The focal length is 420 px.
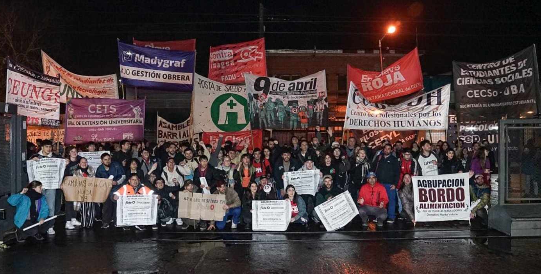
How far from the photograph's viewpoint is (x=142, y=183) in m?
8.89

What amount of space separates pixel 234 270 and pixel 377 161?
193 inches

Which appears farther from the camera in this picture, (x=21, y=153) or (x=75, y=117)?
(x=75, y=117)

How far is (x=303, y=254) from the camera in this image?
6.81m

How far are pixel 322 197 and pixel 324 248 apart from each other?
198cm

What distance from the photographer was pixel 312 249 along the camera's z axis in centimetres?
709

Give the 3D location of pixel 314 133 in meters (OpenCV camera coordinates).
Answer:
(2.36, -0.21, 22.72)

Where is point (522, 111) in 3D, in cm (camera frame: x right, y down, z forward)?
(594, -60, 1000)

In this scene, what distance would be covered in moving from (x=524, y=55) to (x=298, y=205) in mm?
6553

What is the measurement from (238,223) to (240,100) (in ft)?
14.8

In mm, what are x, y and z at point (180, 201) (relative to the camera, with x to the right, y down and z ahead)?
(-1839, 1318, 8565)

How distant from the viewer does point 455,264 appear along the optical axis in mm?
6240

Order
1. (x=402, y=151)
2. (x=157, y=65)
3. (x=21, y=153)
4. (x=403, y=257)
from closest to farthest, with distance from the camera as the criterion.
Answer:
(x=403, y=257) → (x=21, y=153) → (x=402, y=151) → (x=157, y=65)

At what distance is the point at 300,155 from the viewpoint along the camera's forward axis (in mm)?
10049

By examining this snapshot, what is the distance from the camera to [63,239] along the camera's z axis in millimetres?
7786

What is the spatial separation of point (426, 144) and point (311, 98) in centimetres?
337

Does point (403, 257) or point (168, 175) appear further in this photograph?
point (168, 175)

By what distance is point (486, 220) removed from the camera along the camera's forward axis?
9113 millimetres

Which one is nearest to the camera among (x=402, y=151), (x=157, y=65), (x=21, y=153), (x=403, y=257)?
(x=403, y=257)

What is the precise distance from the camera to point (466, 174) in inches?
353

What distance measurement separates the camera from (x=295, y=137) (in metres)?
11.3

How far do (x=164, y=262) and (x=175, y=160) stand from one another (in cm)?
437
